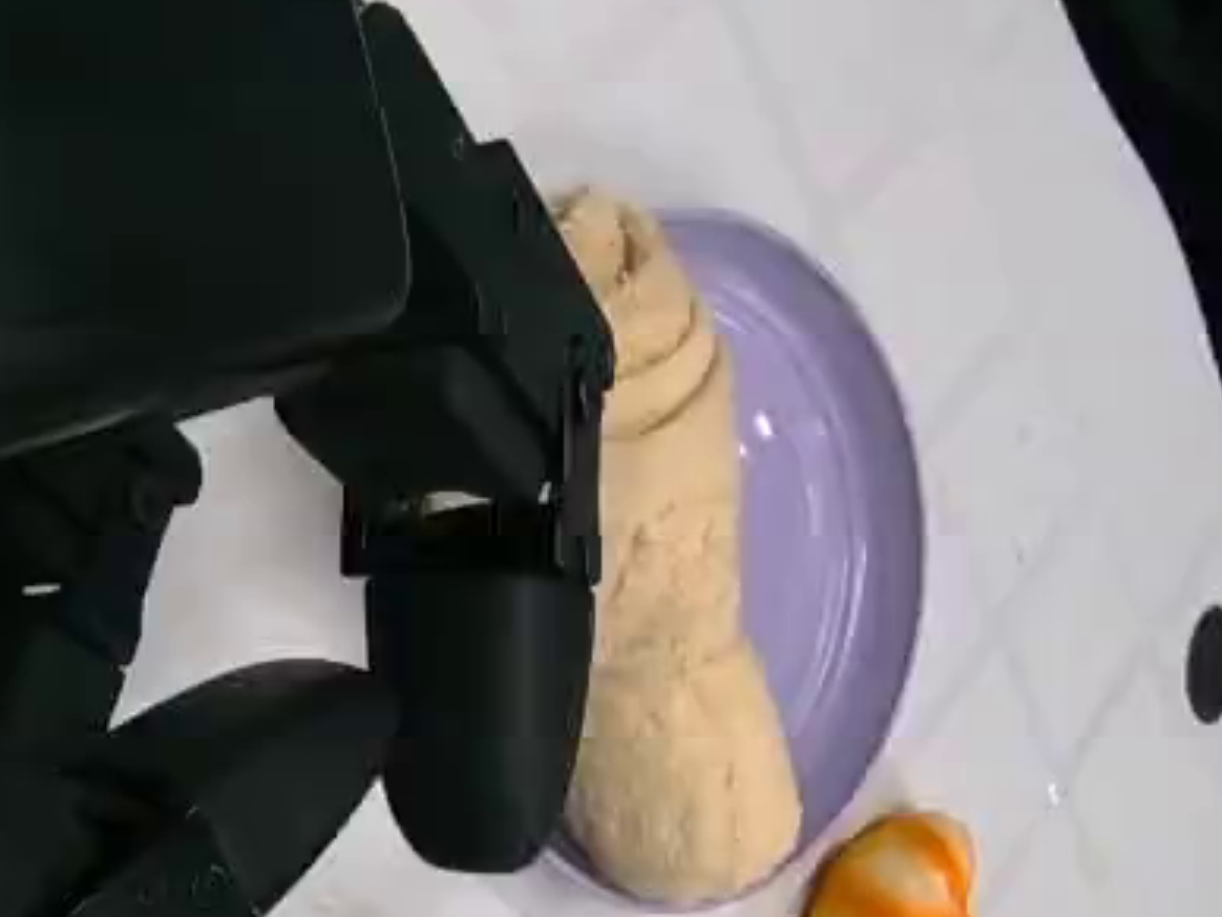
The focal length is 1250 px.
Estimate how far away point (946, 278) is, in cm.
44.1
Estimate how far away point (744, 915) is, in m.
0.40
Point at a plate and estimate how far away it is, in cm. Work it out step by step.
Location: (836, 502)
Edge pixels: (767, 228), (874, 760)
Span in the image = √((874 − 767)² + (760 − 228)²) = 543 px
Actual span ≈ 16.9 cm
Distance from the camera = focal length × actual span ÷ span in the image = 1250 × 16.9 ÷ 543 = 38.9 cm
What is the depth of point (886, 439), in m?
0.40
